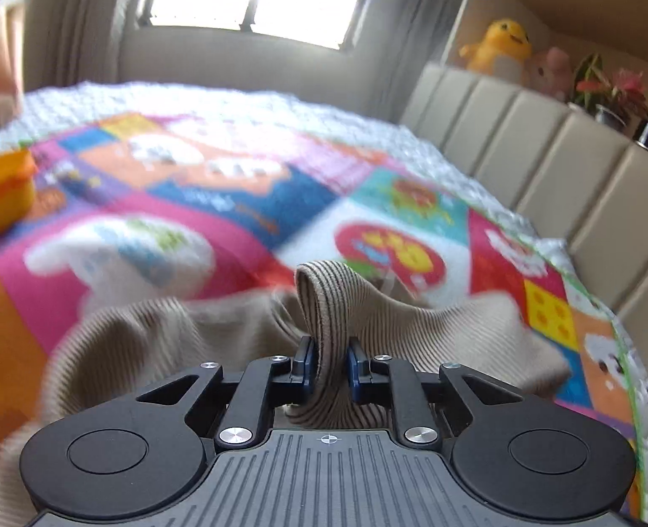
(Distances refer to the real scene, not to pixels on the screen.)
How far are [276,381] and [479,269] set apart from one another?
0.323m

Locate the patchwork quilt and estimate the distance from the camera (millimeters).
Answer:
[226,200], 304 millimeters

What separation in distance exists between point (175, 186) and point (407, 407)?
334mm

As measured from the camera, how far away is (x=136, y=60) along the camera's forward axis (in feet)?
4.432

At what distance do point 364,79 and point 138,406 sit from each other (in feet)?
6.650

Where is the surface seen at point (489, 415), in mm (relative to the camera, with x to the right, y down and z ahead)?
(40, 37, 62)

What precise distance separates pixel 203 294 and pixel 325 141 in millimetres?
455

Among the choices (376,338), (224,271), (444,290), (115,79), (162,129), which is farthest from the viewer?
(115,79)

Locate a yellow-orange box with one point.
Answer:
[9,188]

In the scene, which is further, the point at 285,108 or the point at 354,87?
the point at 354,87

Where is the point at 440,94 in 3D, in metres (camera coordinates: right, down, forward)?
(0.433, -0.634, 0.999)

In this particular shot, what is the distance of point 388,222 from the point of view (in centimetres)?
37.8

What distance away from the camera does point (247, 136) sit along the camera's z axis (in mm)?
501

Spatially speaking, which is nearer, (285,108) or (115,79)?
(285,108)

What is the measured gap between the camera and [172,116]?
52.4 centimetres

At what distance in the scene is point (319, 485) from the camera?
47mm

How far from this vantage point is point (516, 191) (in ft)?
2.292

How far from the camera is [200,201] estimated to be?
0.295 meters

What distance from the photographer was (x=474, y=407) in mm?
67

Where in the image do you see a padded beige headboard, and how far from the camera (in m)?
(537, 158), 0.629 m
